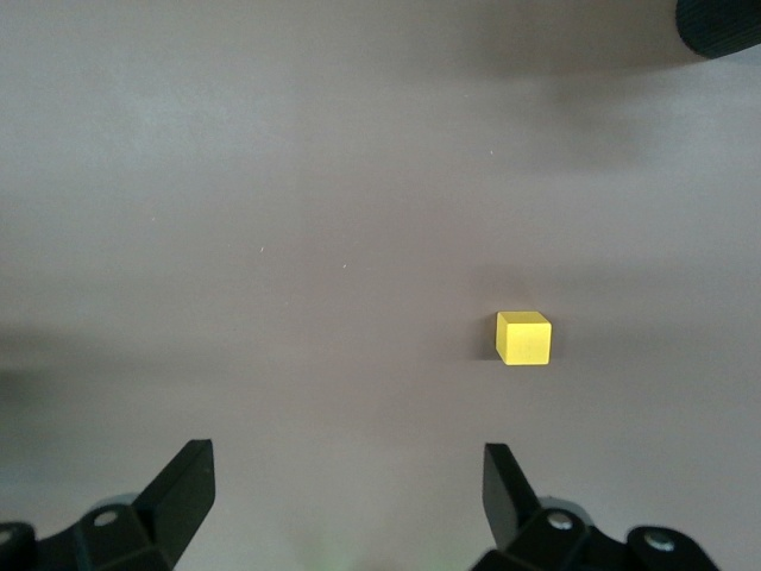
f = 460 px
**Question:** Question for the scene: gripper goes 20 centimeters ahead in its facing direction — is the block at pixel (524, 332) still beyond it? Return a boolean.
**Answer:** true

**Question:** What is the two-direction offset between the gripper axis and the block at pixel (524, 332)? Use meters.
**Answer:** right by 0.171 meters; down by 0.031 meters

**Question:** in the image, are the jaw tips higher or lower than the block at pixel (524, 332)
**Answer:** lower

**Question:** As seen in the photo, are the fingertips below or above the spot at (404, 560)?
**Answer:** above

